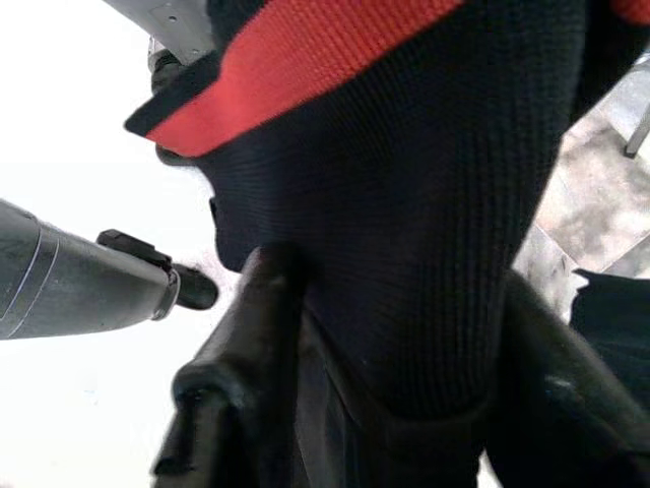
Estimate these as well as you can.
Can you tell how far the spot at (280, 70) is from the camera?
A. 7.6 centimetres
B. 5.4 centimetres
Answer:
A
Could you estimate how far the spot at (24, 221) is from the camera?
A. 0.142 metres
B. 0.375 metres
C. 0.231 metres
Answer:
C
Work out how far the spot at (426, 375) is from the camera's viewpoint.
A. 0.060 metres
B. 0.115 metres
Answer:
A
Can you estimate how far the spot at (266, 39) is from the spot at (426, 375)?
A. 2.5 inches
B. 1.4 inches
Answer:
A
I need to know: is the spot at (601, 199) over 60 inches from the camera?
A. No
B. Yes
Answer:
A
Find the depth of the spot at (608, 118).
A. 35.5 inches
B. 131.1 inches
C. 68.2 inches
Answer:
A
